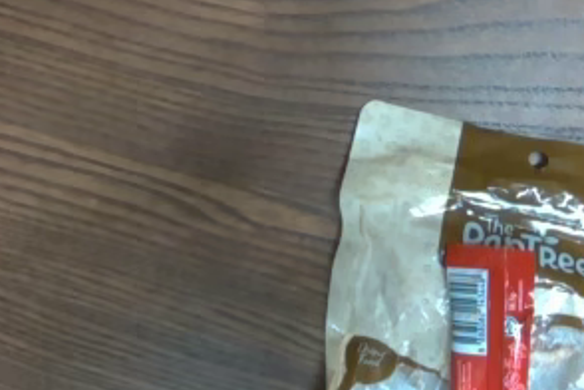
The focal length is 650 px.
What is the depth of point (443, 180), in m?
0.27
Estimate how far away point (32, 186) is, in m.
0.29
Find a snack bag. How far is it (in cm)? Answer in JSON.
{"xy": [449, 182], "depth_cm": 26.5}
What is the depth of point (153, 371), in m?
0.29
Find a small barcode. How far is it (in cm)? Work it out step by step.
Position in the image: (467, 279)
Edge pixels: (467, 269), (467, 353)
Size in the image = 353 - 269 = 84 px
Actual size: about 3.2 cm
Distance from the camera = focal length * actual size / size in the image = 650 * 3.2 / 84 = 24.8 cm
